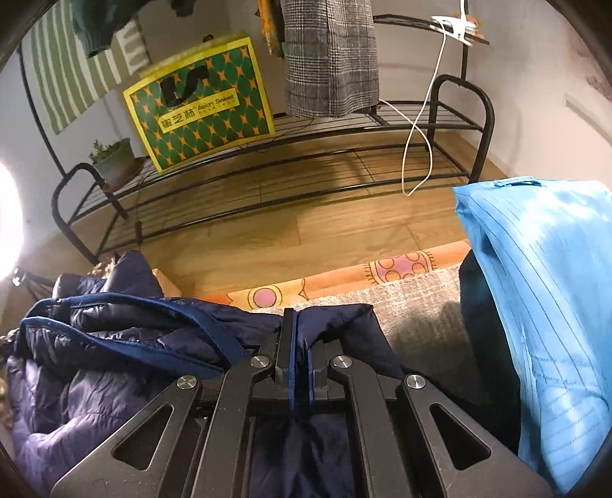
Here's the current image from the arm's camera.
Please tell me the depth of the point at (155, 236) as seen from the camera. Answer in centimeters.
76.3 centimeters
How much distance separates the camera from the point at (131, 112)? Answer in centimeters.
39.8 centimeters
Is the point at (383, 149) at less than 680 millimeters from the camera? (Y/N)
N
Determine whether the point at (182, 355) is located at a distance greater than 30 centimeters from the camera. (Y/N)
N
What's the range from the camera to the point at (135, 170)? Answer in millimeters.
600 millimeters
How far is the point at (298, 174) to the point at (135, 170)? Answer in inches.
23.6 inches
